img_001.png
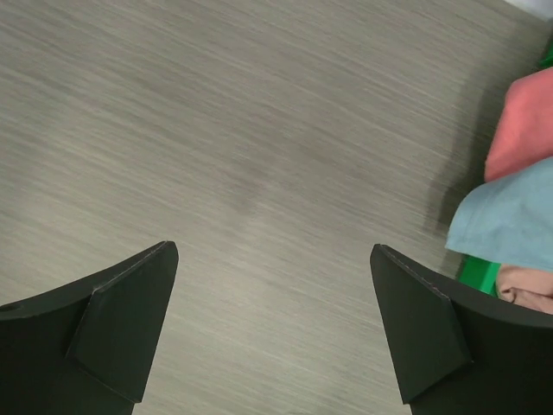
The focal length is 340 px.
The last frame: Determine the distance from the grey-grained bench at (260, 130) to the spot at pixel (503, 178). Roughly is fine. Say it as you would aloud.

twenty-six centimetres

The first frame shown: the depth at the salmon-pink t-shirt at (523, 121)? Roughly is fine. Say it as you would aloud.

thirty-two centimetres

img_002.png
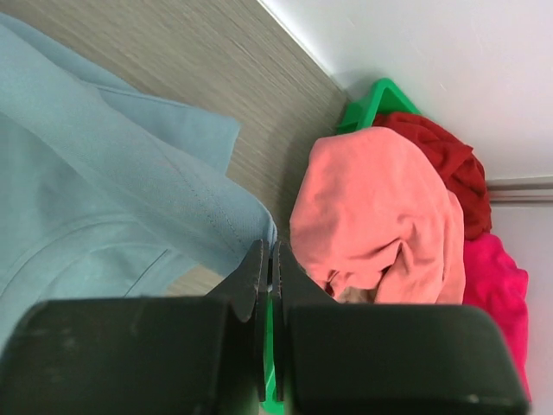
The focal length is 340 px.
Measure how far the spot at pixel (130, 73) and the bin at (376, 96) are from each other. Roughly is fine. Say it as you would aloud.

twenty-five centimetres

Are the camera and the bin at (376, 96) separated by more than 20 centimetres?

yes

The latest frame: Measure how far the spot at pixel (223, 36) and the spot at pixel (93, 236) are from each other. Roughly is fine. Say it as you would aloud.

twenty-three centimetres

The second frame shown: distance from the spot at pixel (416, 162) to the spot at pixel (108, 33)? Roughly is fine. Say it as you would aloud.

thirty centimetres

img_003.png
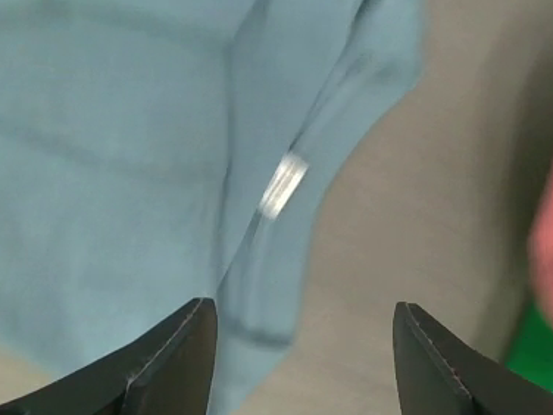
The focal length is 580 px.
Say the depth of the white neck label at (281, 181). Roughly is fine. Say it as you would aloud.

twenty-nine centimetres

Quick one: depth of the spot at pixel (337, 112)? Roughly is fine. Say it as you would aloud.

thirty centimetres

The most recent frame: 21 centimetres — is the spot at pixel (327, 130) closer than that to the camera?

no

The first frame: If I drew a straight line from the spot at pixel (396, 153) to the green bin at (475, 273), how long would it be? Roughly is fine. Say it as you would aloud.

sixteen centimetres

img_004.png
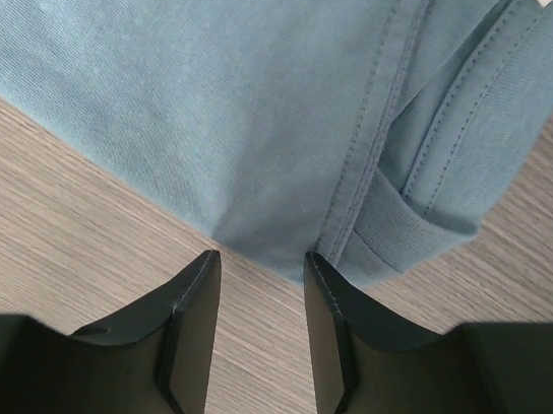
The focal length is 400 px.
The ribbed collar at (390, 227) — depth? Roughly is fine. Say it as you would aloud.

fourteen centimetres

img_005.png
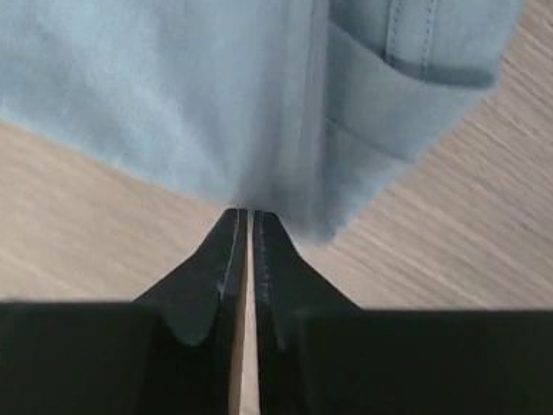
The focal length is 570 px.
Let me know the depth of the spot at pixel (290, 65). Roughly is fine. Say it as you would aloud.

fourteen centimetres

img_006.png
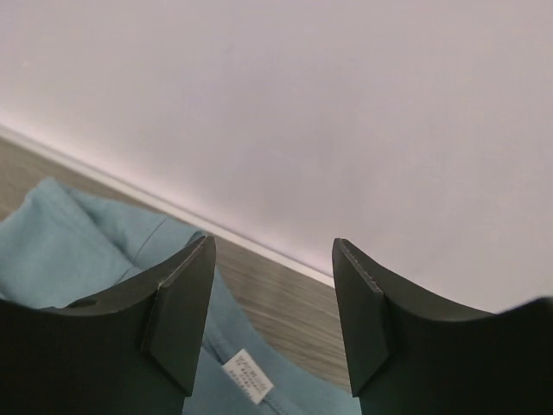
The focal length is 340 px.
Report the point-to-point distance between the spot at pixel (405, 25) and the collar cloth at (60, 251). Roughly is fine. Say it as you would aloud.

eighteen centimetres

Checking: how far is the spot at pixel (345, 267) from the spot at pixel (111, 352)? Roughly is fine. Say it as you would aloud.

eight centimetres

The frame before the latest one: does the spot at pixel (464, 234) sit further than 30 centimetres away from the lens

no

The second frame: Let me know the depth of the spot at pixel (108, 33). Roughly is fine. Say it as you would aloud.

twenty-eight centimetres

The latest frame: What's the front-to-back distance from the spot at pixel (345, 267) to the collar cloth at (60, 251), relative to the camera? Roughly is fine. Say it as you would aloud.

four centimetres

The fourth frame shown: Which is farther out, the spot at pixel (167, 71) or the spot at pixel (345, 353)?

the spot at pixel (167, 71)

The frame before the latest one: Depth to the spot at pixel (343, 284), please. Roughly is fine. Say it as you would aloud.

nineteen centimetres

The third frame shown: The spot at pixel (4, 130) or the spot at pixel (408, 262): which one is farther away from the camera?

the spot at pixel (408, 262)

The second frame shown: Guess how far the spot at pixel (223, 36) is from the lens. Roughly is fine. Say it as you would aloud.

thirty-four centimetres

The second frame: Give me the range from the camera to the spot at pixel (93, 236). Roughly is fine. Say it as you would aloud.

twenty-six centimetres

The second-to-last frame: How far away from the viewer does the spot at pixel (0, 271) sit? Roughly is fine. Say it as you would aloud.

twenty centimetres

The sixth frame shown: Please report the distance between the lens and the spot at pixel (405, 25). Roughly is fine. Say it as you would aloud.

thirteen centimetres

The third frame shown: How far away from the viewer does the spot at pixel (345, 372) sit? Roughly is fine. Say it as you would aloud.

thirty centimetres

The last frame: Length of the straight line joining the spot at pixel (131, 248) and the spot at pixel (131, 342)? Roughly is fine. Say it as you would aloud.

twelve centimetres

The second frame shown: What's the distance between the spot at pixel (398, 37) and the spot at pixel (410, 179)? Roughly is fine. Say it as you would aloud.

fifteen centimetres

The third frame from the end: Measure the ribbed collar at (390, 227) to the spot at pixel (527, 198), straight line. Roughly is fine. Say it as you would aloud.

five centimetres

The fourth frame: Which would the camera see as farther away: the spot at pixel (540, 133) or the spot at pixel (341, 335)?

the spot at pixel (540, 133)

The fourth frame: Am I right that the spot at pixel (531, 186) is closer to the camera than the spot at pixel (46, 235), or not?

yes

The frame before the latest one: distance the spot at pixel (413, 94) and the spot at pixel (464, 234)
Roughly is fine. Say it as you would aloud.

six centimetres

